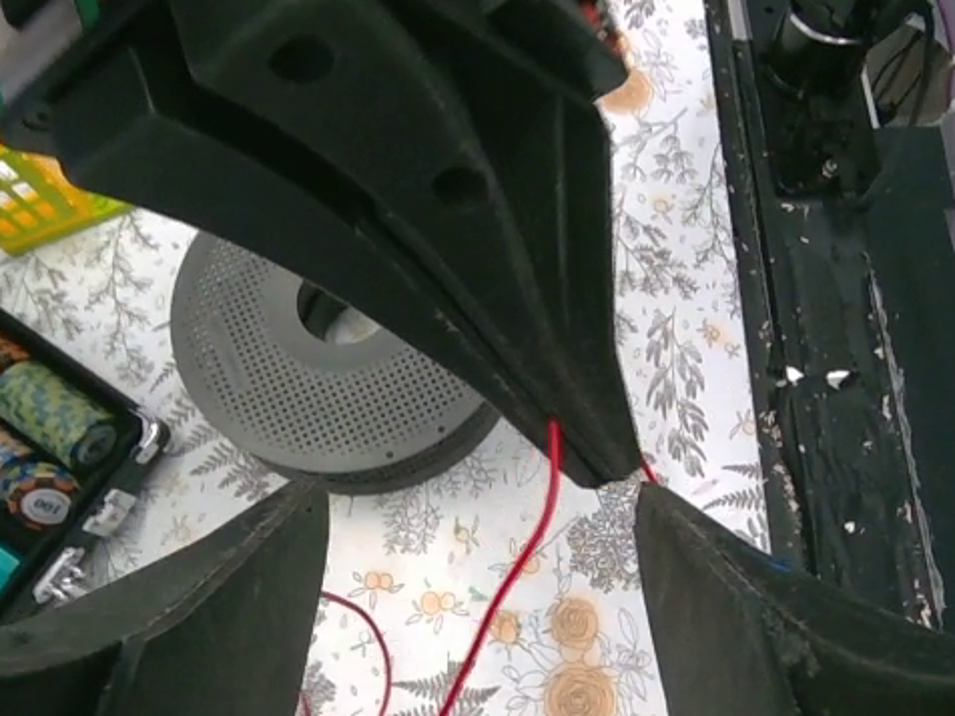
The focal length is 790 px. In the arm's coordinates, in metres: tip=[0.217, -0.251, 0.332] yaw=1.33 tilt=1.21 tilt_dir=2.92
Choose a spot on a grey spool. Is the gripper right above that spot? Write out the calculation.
Grey spool: pixel (313, 392)
Where the gripper would land: (513, 622)
Offset right in the image ~ -0.106 m
Offset up in the image ~ 0.115 m
Image right, in the arm's axes = (cos(yaw), sin(yaw)) = (cos(1.33), sin(1.33)) = (0.238, 0.971)
Image up, in the arm's axes = (-sin(yaw), cos(yaw)) = (-0.971, 0.238)
Move = offset right * image right + offset up * image up = -0.106 * (0.238, 0.971) + 0.115 * (-0.971, 0.238) = (-0.137, -0.076) m
New position = tip + move = (0.217, -0.251) + (-0.137, -0.076) = (0.080, -0.327) m
Length of the move = sqrt((-0.137)**2 + (-0.076)**2) = 0.157 m
Lined up (within 0.02 m)? 0.157 >= 0.02, so no
